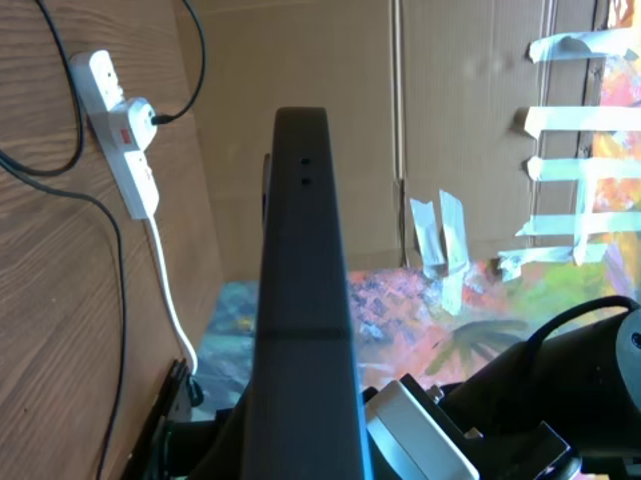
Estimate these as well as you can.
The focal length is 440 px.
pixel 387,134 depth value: 97.4 centimetres
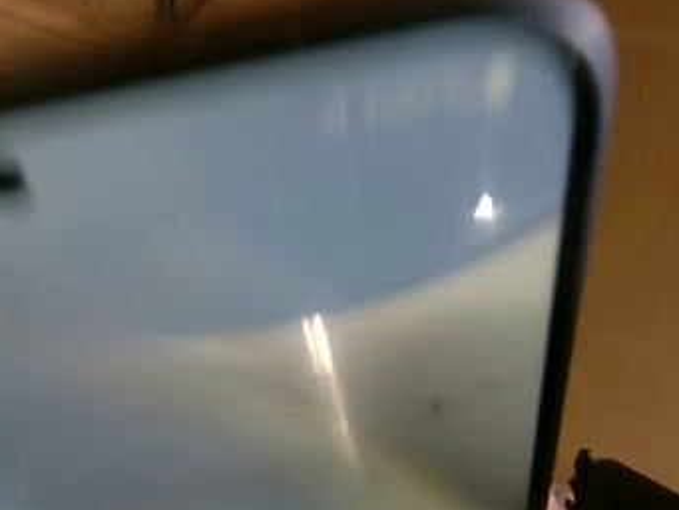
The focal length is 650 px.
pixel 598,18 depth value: 90.8 centimetres
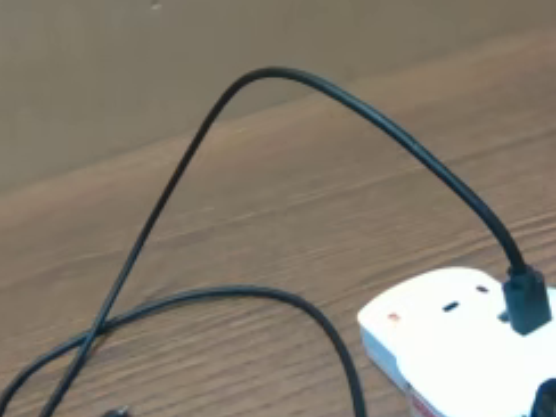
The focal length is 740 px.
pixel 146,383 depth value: 38.9 centimetres
